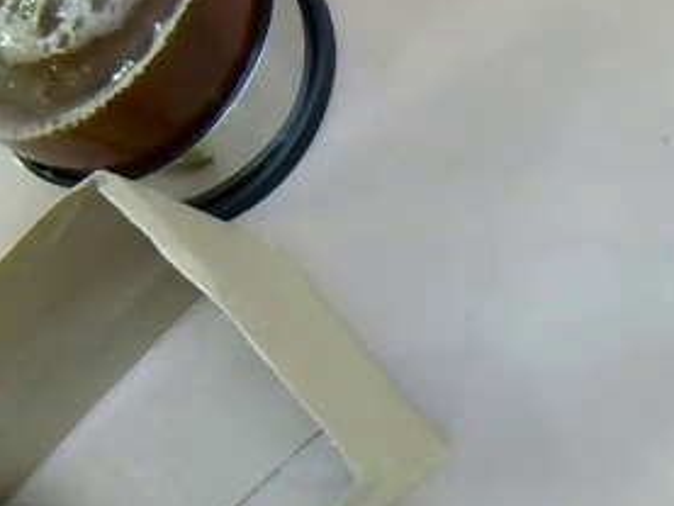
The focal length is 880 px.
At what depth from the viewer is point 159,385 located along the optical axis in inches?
10.64

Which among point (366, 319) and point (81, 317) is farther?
point (366, 319)

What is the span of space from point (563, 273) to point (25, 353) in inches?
5.77

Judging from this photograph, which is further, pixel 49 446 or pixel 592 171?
pixel 49 446

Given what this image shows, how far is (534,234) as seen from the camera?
243 mm

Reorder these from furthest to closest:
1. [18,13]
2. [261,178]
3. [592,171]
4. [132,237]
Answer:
[261,178] > [592,171] > [132,237] > [18,13]

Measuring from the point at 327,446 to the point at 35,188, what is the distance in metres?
0.141

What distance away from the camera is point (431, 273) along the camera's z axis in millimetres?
250

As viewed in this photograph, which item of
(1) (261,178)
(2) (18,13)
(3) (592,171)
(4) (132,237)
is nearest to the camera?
(2) (18,13)

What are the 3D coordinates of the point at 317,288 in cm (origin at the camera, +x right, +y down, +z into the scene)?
(-0.6, 1.0, 26.0)

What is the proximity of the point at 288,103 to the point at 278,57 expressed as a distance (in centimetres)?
1.7

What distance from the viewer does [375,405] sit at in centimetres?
21.3

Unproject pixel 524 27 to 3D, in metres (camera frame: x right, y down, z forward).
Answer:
(0.054, -0.069, 0.258)

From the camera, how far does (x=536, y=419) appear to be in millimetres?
232

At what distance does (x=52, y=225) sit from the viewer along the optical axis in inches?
7.55

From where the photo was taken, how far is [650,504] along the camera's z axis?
0.713 feet

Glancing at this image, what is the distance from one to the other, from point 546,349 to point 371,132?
0.084 metres

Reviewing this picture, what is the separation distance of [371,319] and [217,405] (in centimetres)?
5.4

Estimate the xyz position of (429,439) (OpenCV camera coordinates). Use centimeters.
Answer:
(2.5, 5.1, 23.6)

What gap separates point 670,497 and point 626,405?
28mm

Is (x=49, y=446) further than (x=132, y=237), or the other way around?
(x=49, y=446)

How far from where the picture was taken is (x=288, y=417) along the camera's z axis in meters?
0.255

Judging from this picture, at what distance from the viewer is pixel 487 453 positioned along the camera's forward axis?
23.4 cm
